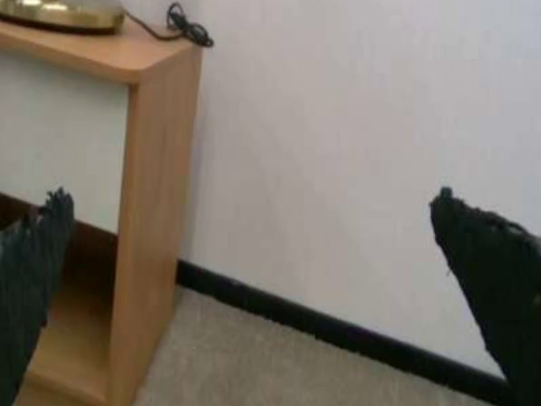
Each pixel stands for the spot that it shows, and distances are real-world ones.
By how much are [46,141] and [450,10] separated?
67.4 centimetres

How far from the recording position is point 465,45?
2.665ft

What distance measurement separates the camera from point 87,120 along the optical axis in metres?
0.507

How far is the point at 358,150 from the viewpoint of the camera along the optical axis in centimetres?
87.8

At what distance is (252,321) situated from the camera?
0.973 m

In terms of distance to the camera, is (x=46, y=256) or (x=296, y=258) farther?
(x=296, y=258)

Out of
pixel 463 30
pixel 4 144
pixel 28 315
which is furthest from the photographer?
pixel 463 30

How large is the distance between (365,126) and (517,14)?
27.4 cm

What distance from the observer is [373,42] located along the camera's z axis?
828mm

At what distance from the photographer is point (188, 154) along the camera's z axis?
805 mm

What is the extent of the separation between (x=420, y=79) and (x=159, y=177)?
0.490 m

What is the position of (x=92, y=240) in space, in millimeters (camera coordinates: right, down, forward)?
(-362, 57, 861)

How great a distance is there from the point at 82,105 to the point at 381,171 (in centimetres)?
57.8

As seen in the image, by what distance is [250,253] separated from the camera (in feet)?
3.161

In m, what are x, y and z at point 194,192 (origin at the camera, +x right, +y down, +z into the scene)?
(-0.167, -0.017, 0.943)

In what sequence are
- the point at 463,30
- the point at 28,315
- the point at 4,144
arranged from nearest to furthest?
the point at 28,315 < the point at 4,144 < the point at 463,30

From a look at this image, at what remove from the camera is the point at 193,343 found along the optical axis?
871 mm

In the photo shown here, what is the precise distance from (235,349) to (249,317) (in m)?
0.094

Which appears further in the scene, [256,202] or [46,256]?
[256,202]

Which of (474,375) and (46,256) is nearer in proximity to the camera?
(46,256)

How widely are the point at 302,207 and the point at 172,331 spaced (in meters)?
0.325

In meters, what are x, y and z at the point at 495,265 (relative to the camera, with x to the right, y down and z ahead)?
(0.051, 0.011, 0.108)

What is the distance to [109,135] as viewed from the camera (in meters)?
0.511
